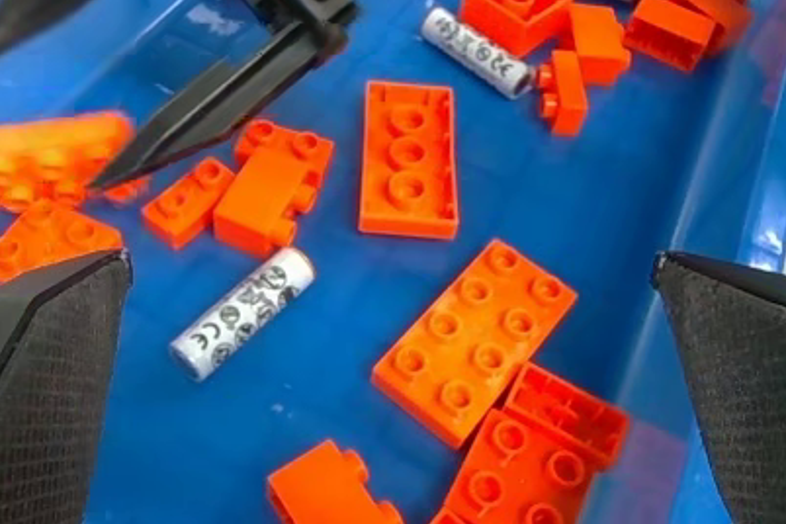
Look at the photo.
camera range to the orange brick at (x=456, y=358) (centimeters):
20.4
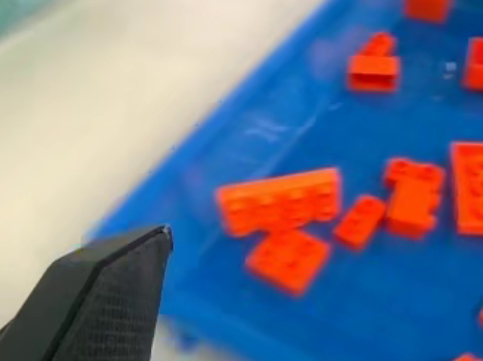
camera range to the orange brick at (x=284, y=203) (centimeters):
29.0
